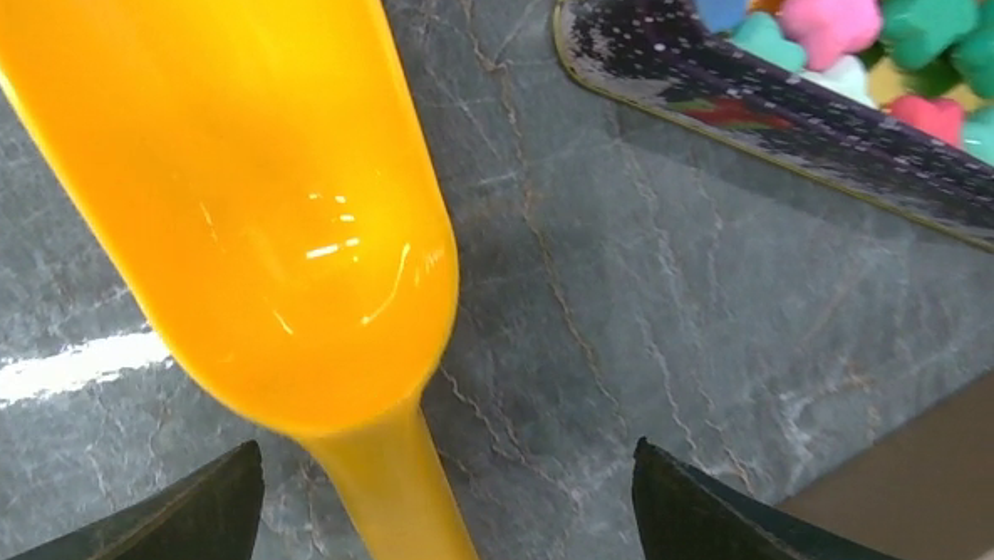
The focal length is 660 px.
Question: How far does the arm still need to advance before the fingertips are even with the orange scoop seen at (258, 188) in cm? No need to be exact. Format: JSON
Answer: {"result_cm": 3}

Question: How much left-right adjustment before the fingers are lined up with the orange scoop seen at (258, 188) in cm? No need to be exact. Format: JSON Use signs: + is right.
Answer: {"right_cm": -4}

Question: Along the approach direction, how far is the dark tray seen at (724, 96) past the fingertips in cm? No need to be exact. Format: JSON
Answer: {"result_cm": 4}

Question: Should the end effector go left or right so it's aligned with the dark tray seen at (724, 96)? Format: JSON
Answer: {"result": "right"}

